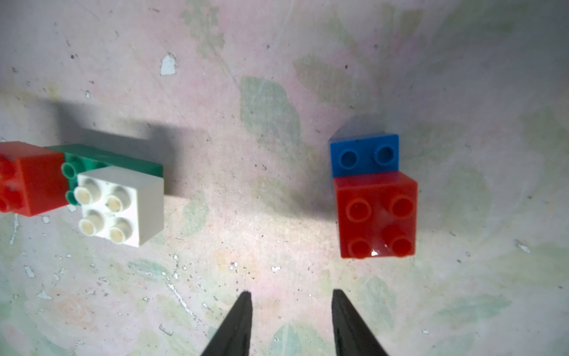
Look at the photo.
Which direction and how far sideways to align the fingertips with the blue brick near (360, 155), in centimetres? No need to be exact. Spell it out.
right: three centimetres

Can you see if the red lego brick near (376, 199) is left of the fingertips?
no

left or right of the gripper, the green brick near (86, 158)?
left

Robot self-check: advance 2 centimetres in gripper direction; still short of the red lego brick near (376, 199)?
no

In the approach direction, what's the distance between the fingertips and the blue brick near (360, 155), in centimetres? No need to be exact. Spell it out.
three centimetres

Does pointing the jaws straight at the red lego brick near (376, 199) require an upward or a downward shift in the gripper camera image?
up

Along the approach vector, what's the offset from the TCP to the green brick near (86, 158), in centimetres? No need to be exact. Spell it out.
five centimetres

